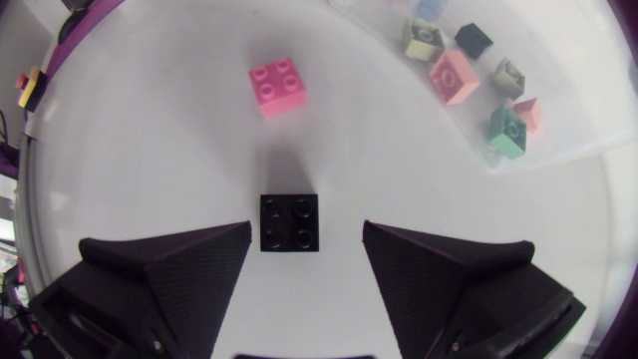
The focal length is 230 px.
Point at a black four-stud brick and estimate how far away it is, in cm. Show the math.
Location: (290, 221)
Endpoints: (260, 223), (317, 223)
Span in the image = 317 - 260 = 57 px
Physical span ≈ 3.0 cm
Depth = focal length × physical span / span in the image = 230 × 3.0 / 57 = 12.1 cm
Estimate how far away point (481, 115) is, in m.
0.151
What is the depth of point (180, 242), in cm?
6.0
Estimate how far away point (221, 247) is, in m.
0.081
